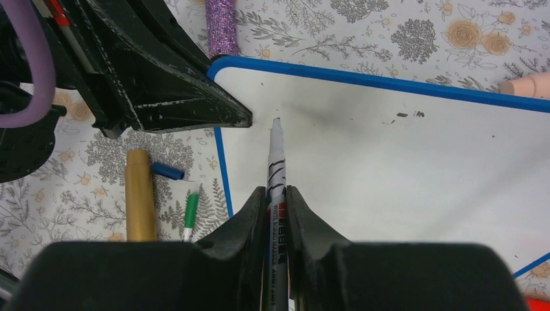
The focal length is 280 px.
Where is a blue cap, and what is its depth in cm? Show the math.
Location: (168, 171)
Opposite edges: (151, 166), (184, 177)
Size in pixels = sqrt((184 - 151)^2 + (177 - 166)^2) = 35 px
True size: about 4.6 cm
Distance = focal length * true size / size in pixels = 280 * 4.6 / 35 = 36.8 cm
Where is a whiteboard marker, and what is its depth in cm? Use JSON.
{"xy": [275, 159], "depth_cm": 15.2}
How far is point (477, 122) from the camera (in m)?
0.169
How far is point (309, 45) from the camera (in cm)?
37.4
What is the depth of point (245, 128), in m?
0.213
